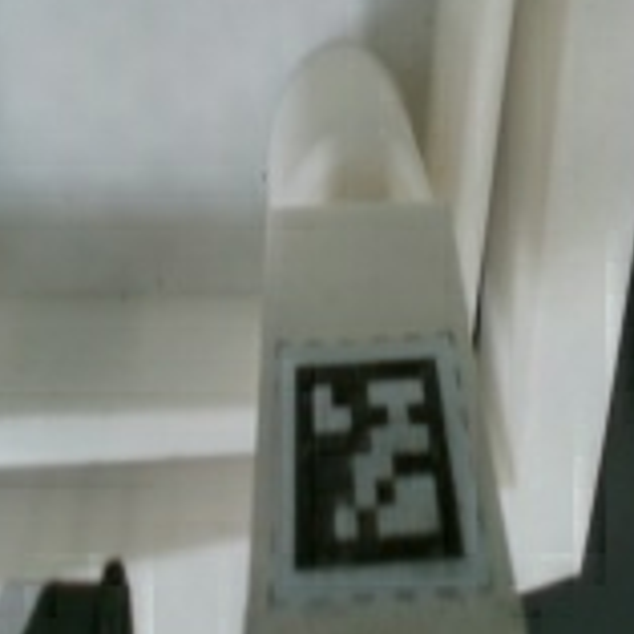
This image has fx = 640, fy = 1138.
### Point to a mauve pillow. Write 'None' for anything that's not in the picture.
None

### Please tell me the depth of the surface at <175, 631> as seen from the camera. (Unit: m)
approximately 0.145 meters

